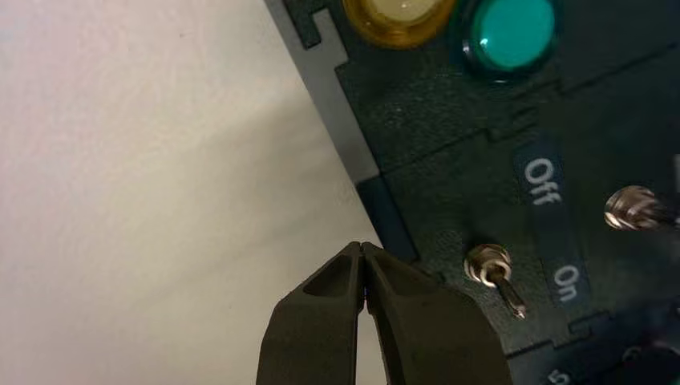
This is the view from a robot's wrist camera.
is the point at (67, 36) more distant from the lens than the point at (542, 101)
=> yes
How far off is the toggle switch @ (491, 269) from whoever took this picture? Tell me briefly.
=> Along the camera's viewing axis, the toggle switch @ (491, 269) is 0.135m out.
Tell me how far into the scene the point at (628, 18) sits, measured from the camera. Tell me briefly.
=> Measured from the camera, the point at (628, 18) is 0.111m away.
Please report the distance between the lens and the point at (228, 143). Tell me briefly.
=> From the viewpoint of this photo, the point at (228, 143) is 0.206m away.
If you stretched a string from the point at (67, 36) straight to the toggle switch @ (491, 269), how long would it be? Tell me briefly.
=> The Euclidean distance from the point at (67, 36) to the toggle switch @ (491, 269) measures 0.242m.
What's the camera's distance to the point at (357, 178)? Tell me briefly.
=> The estimated depth of the point at (357, 178) from the camera is 0.132m.
